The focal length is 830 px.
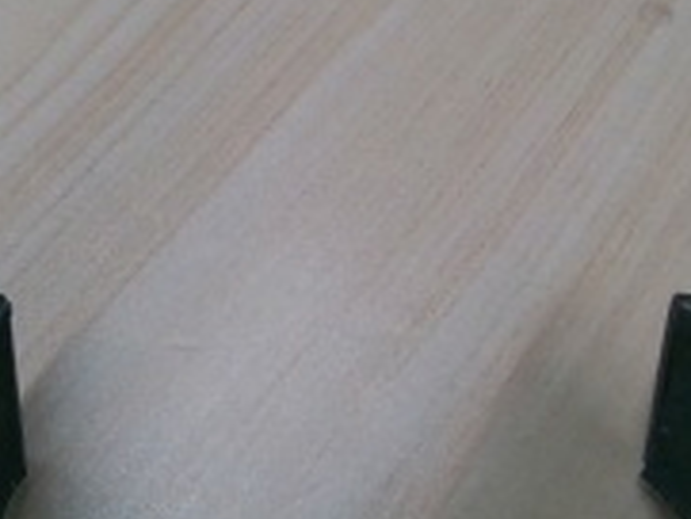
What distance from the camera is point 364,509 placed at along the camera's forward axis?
0.335ft

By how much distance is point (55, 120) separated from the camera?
0.128 meters

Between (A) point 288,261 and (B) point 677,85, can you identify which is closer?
(A) point 288,261

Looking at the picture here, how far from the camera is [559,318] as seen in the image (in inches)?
4.66

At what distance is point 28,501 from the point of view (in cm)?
9.8

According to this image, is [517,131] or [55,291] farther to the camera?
[517,131]

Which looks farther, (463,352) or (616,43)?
(616,43)

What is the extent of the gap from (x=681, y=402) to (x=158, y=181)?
0.077 metres

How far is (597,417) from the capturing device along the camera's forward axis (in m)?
0.112

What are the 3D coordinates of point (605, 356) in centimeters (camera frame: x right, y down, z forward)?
(3.5, 1.3, 11.6)

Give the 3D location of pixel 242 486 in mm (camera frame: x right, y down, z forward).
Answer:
(-13, 28, 102)

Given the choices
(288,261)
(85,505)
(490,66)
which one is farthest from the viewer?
(490,66)

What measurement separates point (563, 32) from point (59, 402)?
102mm

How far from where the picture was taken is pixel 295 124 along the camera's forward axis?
5.19 inches

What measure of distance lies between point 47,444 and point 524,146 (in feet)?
0.274

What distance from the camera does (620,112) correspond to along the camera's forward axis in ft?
0.454

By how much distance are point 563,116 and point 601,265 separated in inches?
1.08

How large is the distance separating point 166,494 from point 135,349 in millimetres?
20

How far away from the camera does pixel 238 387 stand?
108mm

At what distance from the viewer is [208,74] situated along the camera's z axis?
0.444 feet

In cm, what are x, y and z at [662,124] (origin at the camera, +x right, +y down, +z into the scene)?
(5.0, -2.1, 13.8)

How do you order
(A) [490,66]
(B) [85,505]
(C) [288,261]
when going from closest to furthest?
(B) [85,505] → (C) [288,261] → (A) [490,66]
